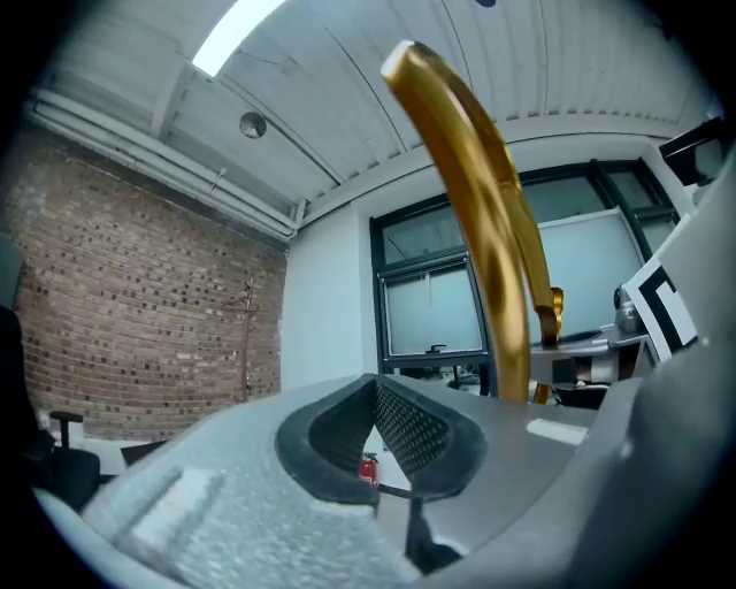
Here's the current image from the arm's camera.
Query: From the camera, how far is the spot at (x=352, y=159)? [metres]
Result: 1.41 m
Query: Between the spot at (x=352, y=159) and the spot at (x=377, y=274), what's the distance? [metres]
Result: 1.14 m
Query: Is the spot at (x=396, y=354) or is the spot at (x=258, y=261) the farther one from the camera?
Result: The spot at (x=258, y=261)
